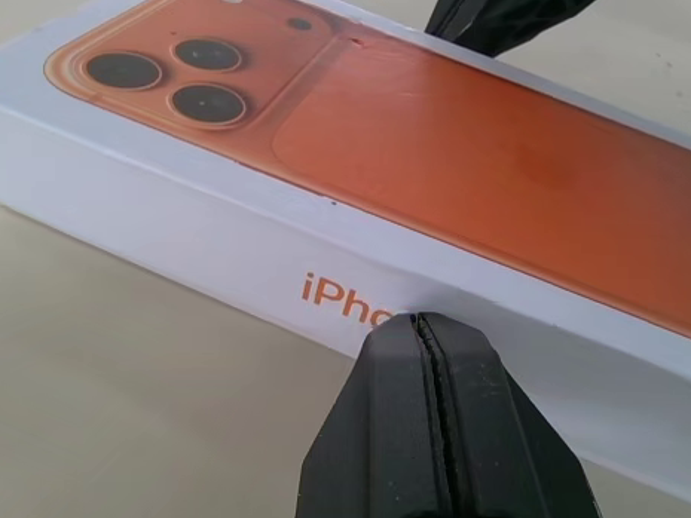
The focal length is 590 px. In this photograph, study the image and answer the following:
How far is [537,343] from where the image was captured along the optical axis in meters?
0.097

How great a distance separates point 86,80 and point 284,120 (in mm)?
40

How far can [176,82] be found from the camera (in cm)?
12.4

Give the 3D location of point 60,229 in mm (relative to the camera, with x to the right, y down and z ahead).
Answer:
(-62, -6, 129)

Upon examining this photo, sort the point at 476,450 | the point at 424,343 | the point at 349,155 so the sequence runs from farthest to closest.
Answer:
the point at 349,155 → the point at 424,343 → the point at 476,450

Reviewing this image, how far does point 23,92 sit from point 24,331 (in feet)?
0.154

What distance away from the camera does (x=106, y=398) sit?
112mm

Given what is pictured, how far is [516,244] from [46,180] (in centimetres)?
9.3

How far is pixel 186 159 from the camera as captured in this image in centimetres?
10.8

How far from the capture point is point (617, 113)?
0.156m

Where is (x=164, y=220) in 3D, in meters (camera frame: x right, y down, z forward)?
(-0.035, -0.007, 0.113)

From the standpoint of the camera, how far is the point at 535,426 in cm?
6.5

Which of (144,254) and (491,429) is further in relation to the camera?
(144,254)

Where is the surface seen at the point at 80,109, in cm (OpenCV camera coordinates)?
(-5.0, -2.8, 11.3)

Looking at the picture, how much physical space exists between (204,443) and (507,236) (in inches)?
2.71

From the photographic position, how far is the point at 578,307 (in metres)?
0.097

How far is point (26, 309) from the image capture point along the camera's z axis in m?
0.122

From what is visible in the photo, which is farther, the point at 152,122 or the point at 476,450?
the point at 152,122

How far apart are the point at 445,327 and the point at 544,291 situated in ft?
0.069

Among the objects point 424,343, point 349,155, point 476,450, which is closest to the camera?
point 476,450

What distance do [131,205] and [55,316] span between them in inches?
1.20

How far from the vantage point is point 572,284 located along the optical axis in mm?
101
